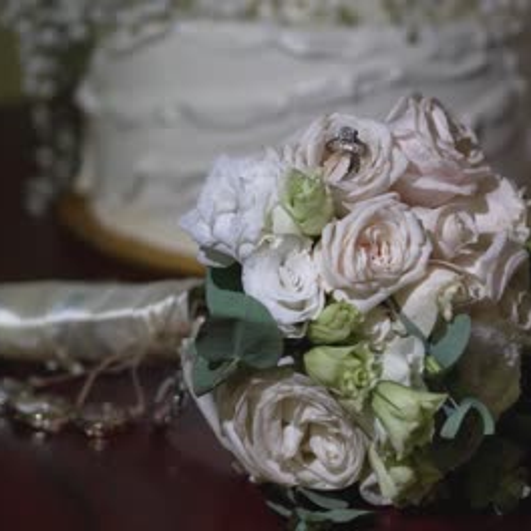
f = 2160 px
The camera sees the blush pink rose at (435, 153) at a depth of 97.6 centimeters.
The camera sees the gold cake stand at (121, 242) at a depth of 135.2 centimeters.
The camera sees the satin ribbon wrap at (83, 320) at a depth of 115.3 centimeters.
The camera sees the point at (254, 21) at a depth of 128.0 centimeters.
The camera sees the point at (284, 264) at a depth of 96.1 centimeters.
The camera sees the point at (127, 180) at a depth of 134.4 centimeters.
